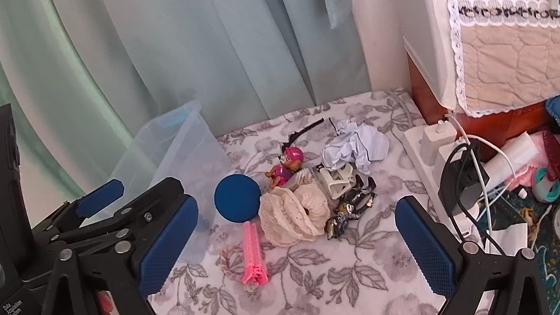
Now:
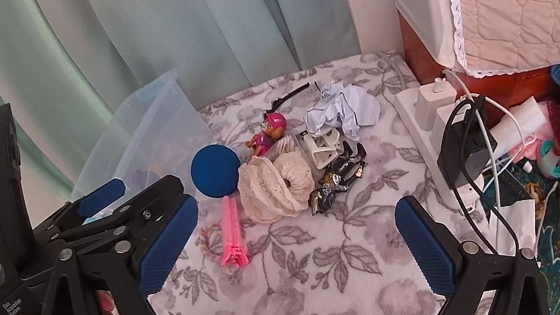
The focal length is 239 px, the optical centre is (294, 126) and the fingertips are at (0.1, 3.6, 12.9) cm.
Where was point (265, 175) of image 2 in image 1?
[287, 204]
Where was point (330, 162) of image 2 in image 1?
[343, 193]
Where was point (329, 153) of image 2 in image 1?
[343, 185]
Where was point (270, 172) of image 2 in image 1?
[291, 201]
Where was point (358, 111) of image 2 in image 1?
[370, 148]
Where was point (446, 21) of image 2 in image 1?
[450, 69]
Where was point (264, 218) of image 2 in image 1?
[283, 242]
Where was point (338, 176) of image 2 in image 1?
[351, 206]
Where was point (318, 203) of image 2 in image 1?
[334, 229]
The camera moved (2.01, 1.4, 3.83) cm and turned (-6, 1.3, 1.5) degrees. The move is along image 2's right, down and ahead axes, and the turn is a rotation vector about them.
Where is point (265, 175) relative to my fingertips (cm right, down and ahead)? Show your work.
Match in image 1: (287, 204)
Lens distortion: small
Without the rotation = (287, 204) rotated by (6, -1.3, -1.5) degrees = (284, 177)
Disparity in x = 284 - 265 = 19 px
Pixels from centre = 284 - 294 = -10 px
Depth = (focal length * move right - pixels from centre * move ahead) / disparity = (239 * 2.01 - (-10) * 3.83) / 19 = (480.39 - (-38.3)) / 19 = 518.69 / 19 = 27.3 cm
Right of the camera = (x - centre x) * depth / focal length = (265 - 294) * 27.3 / 239 = -3.3 cm
Down from the camera = (y - centre y) * depth / focal length = (175 - 126) * 27.3 / 239 = 5.6 cm
Offset = (right, down, depth) - fingertips = (-3.3, 5.6, 27.3) - (0.1, 3.6, 12.9) = (-3.4, 2.0, 14.4) cm
Is that point where the fingertips would close? no
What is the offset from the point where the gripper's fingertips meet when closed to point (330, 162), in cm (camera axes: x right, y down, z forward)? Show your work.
Match in image 1: (343, 193)
Lens distortion: small
Without the rotation = (343, 193) rotated by (6, -1.3, -1.5) degrees = (338, 165)
Disparity in x = 338 - 330 = 8 px, too small to triangulate
Estimated depth ≈ 32.0 cm
Right of the camera = (x - centre x) * depth / focal length = (330 - 294) * 32.0 / 239 = 4.8 cm
Down from the camera = (y - centre y) * depth / focal length = (162 - 126) * 32.0 / 239 = 4.8 cm
Offset = (right, down, depth) - fingertips = (4.8, 4.8, 32.0) - (0.1, 3.6, 12.9) = (4.7, 1.2, 19.1) cm
Is that point where the fingertips would close? no
